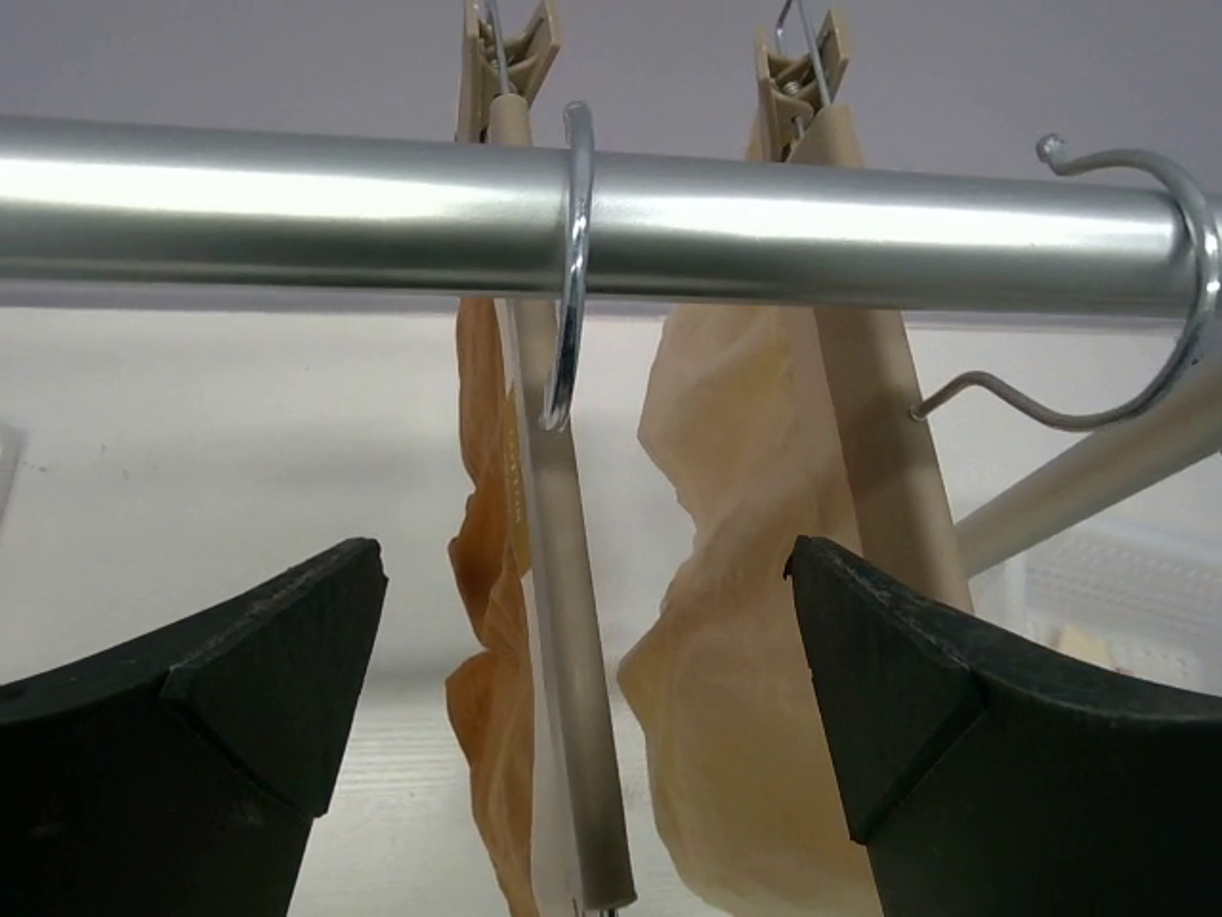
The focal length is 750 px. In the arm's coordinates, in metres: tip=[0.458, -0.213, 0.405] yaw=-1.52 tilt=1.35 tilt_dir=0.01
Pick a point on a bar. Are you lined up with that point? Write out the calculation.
Bar: at (104, 201)
Where the gripper would land if lowered vertically: (585, 554)
Offset right in the image ≈ -0.071 m
Offset up in the image ≈ 0.023 m
Image right, in the arm's axes = (cos(yaw), sin(yaw)) = (cos(-1.52), sin(-1.52)) = (0.051, -0.999)
Image up, in the arm's axes = (-sin(yaw), cos(yaw)) = (0.999, 0.051)
Move = offset right · image right + offset up · image up = -0.071 · (0.051, -0.999) + 0.023 · (0.999, 0.051) = (0.019, 0.072) m
New position = tip + move = (0.458, -0.213) + (0.019, 0.072) = (0.477, -0.141) m
Length of the move = √(0.019² + 0.072²) = 0.074 m
Lined up (within 0.02 m)? 0.074 ≥ 0.02, so no
